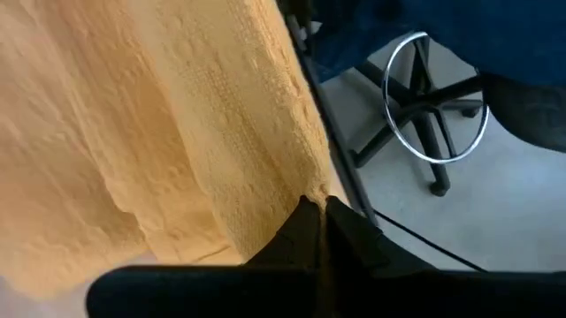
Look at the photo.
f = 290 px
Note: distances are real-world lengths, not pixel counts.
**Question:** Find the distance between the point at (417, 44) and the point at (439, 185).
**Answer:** Roughly 53.5 centimetres

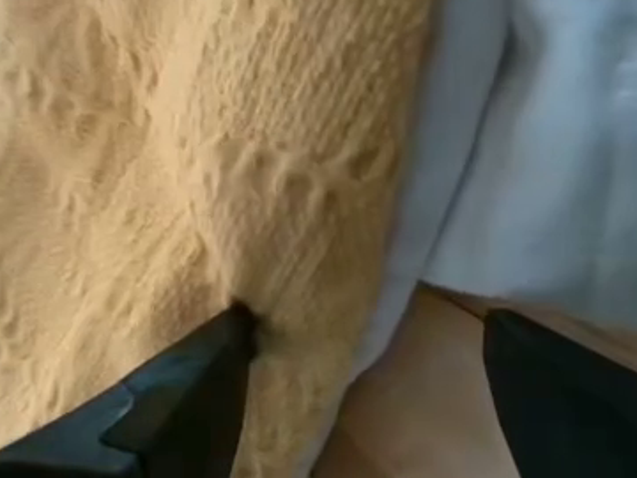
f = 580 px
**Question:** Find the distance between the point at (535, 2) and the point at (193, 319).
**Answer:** Roughly 7.4 centimetres

